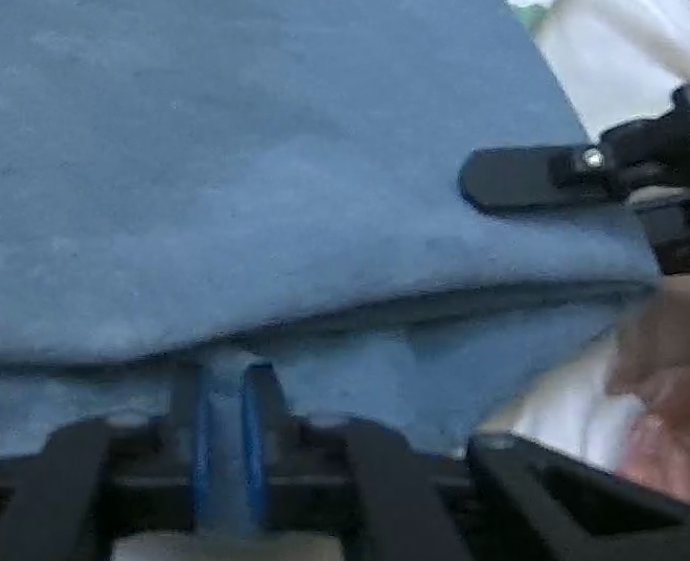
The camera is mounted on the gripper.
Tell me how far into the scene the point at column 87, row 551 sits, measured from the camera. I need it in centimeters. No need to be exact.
7 cm

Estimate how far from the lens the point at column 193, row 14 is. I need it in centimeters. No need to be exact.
20 cm

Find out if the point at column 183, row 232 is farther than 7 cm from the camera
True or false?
true

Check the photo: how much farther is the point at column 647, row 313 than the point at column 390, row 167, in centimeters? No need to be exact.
9 cm

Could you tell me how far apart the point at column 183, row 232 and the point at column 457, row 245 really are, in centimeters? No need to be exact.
7 cm

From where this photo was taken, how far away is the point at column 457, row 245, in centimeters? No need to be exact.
21 cm

